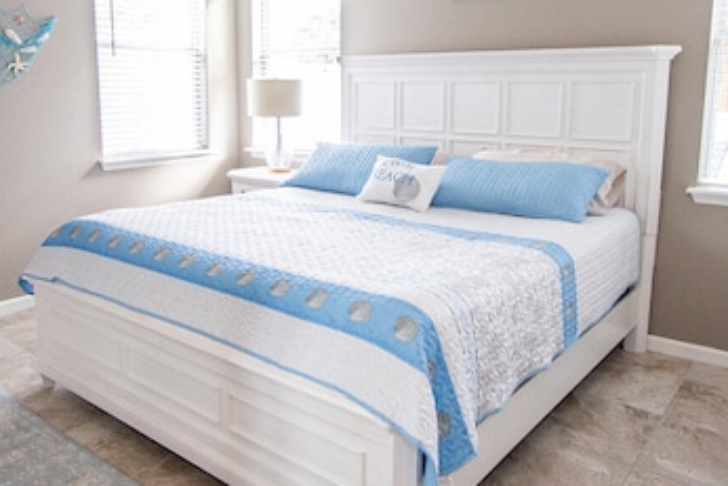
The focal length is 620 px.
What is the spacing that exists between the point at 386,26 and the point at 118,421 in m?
2.64

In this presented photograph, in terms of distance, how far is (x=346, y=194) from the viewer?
333 cm

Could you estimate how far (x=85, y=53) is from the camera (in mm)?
3644

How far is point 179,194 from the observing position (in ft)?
14.4

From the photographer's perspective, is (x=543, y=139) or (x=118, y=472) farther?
(x=543, y=139)

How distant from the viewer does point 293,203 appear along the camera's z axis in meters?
3.04

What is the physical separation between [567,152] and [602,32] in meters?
0.62

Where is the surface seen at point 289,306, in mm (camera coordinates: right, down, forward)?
(-210, 169, 1759)

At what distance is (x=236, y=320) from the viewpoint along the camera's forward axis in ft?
6.11

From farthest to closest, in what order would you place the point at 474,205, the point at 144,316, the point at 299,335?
the point at 474,205 > the point at 144,316 > the point at 299,335

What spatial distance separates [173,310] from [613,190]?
2117mm

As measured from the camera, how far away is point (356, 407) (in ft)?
5.21

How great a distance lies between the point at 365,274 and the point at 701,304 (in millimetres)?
1988

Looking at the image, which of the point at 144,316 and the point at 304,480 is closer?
the point at 304,480

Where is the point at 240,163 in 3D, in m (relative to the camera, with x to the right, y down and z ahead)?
(-0.95, -0.63, 4.74)

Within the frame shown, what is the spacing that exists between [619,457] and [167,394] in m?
1.59

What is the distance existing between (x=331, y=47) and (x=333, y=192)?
4.10ft

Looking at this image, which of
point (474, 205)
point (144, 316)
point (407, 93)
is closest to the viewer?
point (144, 316)

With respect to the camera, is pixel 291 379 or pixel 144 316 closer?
pixel 291 379

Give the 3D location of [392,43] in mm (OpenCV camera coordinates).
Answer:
(177, -1255, 3751)

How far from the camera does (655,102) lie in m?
2.86

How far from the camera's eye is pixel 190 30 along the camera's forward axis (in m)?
4.22

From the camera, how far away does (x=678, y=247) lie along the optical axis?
3018 mm
